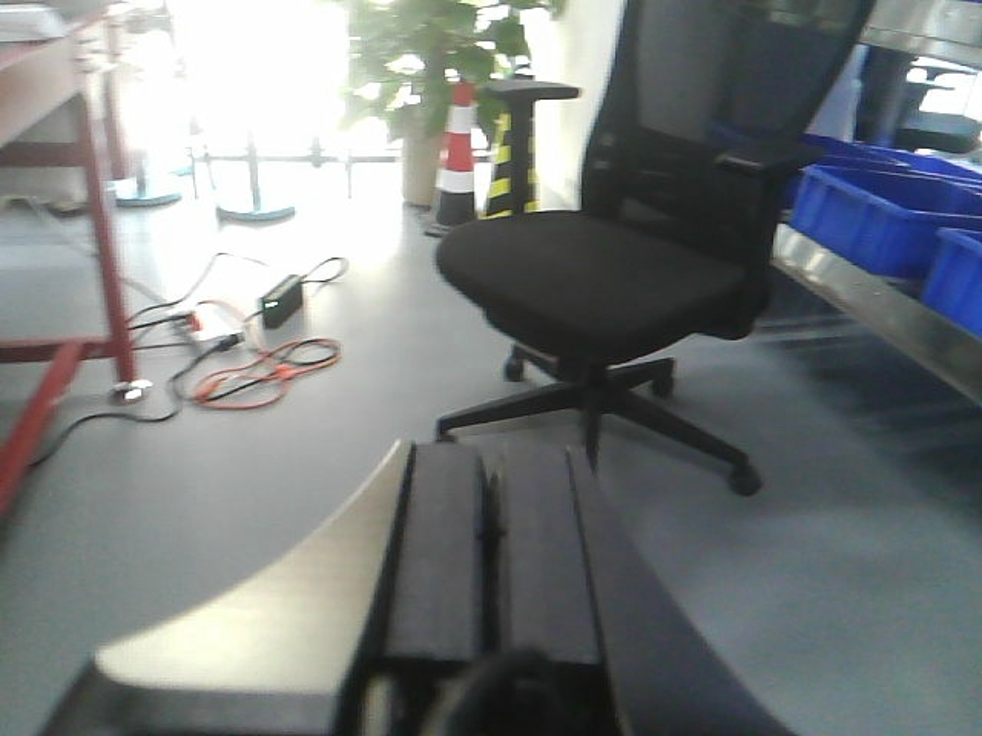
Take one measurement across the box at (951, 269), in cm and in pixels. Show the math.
Actual size ~ 16.0 cm
Opposite edges: (951, 229), (951, 319)
Apparent size = 319 - 229 = 90 px
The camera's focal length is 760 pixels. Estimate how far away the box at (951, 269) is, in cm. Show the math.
Distance = focal length * actual size / apparent size = 760 * 16.0 / 90 = 135.1 cm
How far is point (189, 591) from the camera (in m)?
1.219
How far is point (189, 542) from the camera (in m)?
1.315
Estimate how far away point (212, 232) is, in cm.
267.8
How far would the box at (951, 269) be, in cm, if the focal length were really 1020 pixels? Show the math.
Distance = focal length * actual size / apparent size = 1020 * 16.0 / 90 = 181.3 cm
